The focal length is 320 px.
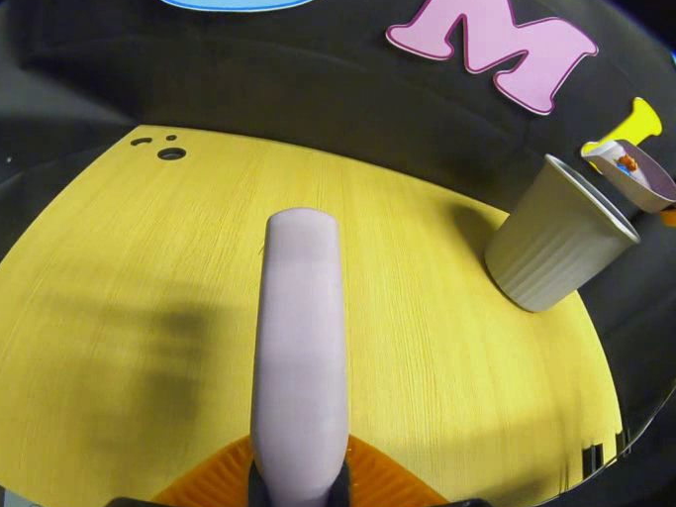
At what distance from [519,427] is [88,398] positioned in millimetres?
521

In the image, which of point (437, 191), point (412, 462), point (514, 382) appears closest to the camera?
point (412, 462)

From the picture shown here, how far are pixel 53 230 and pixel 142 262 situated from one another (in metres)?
0.173

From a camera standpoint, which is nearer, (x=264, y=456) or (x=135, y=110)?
(x=264, y=456)

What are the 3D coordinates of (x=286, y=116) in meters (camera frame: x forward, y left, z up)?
(0.589, 0.094, 0.322)

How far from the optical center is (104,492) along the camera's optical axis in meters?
0.135

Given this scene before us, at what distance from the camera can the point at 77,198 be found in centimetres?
37.3

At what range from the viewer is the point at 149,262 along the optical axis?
336 millimetres

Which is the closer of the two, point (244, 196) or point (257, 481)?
point (257, 481)

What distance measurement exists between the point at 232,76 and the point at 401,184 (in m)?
0.437

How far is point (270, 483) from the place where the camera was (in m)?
0.078

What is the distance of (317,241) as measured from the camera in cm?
14.0

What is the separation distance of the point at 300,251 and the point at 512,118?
0.654 metres

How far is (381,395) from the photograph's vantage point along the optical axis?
307 mm

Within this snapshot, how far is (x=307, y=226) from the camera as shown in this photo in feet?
0.475

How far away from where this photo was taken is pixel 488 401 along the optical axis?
13.45 inches

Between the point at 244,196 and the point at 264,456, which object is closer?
the point at 264,456

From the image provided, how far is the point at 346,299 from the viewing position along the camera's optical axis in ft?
1.293

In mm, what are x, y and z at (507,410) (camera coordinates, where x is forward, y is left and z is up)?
(339, -242, -229)

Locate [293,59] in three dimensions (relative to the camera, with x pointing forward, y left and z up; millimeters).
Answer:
(466, 62, 399)

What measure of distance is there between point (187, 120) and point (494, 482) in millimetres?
890

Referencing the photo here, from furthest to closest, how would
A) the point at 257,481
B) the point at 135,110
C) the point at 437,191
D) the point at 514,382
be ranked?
the point at 437,191
the point at 135,110
the point at 514,382
the point at 257,481

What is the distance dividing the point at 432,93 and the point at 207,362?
0.618 metres
